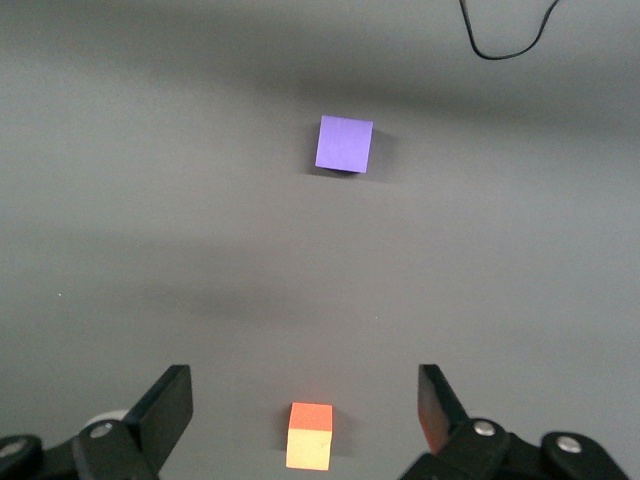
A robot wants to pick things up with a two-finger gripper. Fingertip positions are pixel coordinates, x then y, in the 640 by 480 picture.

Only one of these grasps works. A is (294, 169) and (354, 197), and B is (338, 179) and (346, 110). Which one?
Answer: B

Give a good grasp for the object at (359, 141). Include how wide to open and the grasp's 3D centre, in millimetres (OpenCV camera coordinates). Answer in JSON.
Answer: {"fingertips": [[311, 141], [375, 150]], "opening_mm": 81, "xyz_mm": [26, -119, 482]}

